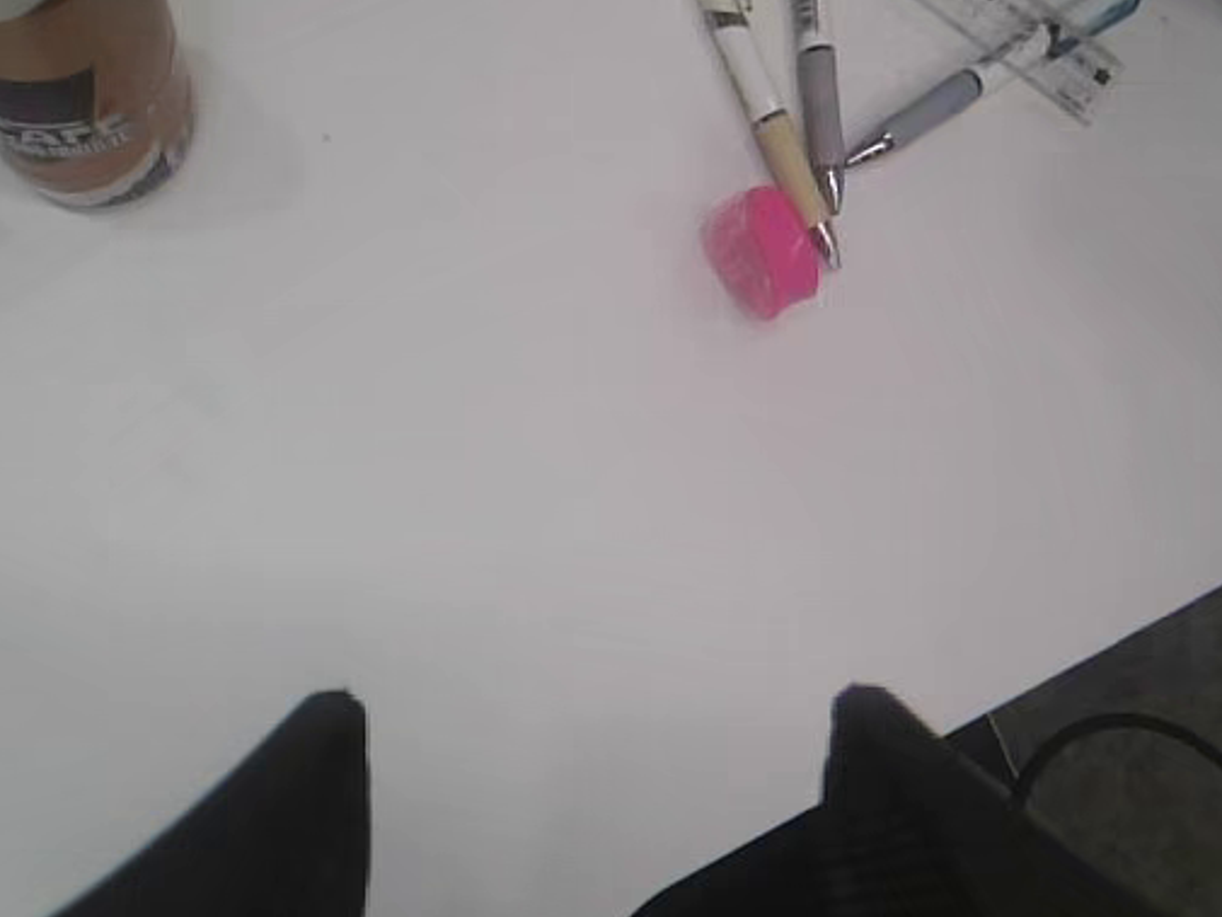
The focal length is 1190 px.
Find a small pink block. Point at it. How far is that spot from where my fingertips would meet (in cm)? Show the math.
Where the fingertips would meet: pixel (602, 774), depth: about 12.0 cm
Small pink block: pixel (761, 248), depth: about 36.0 cm
Forward = object depth - fingertip depth = 36.0 - 12.0 = 24.0 cm
Right of the fingertips: about 5.3 cm
Down from the fingertips: about -9.6 cm
Total distance = sqrt(forward^2 + right^2 + down^2) = sqrt(24.0^2 + 5.3^2 + (-9.6)^2) = 26.4 cm
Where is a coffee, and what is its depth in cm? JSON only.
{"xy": [44, 54], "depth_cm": 26.4}
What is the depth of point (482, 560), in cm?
36.7
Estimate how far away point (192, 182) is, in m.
0.361
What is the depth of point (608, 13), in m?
0.393
